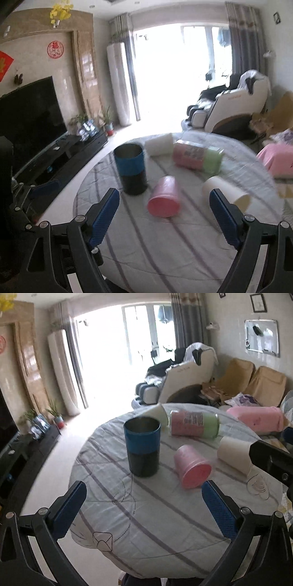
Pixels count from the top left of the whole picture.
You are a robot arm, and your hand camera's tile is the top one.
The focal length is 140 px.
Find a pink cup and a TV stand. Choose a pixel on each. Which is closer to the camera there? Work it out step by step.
Pink cup: at (165, 199), depth ≈ 22.8 cm
TV stand: at (60, 158), depth ≈ 134.1 cm
Depths: 22.8 < 134.1
Closer to the camera: pink cup
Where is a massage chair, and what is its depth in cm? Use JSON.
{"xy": [232, 106], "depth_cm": 147.2}
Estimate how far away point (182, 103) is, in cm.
286.5
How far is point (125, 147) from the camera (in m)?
0.30
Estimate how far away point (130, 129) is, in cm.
242.4
